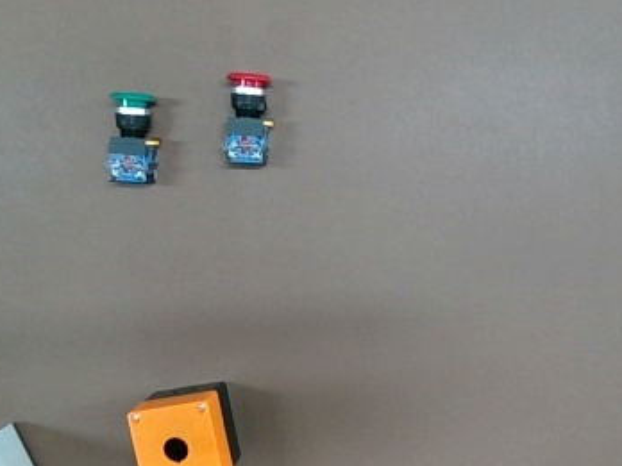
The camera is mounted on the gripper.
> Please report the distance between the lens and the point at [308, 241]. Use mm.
639 millimeters
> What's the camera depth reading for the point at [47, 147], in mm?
666 millimeters
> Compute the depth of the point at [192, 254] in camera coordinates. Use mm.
654 millimeters
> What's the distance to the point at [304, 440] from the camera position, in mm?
651 millimeters
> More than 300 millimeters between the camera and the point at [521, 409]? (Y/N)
Y
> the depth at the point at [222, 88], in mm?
641 millimeters
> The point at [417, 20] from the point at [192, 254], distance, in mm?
293 millimeters
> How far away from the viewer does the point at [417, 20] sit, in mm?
612 millimeters
